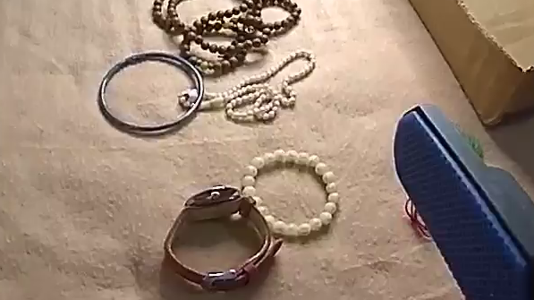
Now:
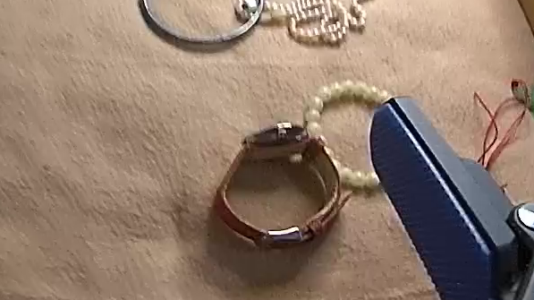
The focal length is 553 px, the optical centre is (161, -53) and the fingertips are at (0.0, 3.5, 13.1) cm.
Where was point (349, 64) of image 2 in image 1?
[281, 136]
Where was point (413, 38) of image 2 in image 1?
[341, 107]
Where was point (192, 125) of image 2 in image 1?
[145, 195]
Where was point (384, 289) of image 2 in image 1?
out of view
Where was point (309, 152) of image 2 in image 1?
[243, 210]
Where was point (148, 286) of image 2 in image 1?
out of view
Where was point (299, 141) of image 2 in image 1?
[232, 201]
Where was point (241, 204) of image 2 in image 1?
[188, 255]
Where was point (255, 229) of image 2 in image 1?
[198, 274]
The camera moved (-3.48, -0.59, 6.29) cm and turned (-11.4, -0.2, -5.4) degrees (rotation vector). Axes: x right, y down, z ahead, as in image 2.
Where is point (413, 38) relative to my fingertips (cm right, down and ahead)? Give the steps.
Same point in image 1: (341, 107)
Lens distortion: too large to triangulate
Estimated depth ≈ 30.6 cm
Right of the camera ≈ 15.2 cm
Down from the camera ≈ 5.5 cm
From the fingertips = (right, down, depth) - fingertips = (15.2, 5.5, 30.6) - (0.0, 3.5, 13.1) = (15.2, 2.0, 17.5) cm
Would the fingertips close on that exact spot? no
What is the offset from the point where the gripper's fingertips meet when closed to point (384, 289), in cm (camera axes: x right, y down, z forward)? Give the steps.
Same point in image 1: out of view, so can't triangulate
Estimated depth ≈ 20.8 cm
Right of the camera ≈ 10.5 cm
Down from the camera ≈ 16.1 cm
From the fingertips = (right, down, depth) - fingertips = (10.5, 16.1, 20.8) - (0.0, 3.5, 13.1) = (10.5, 12.6, 7.7) cm
Would the fingertips close on that exact spot? no
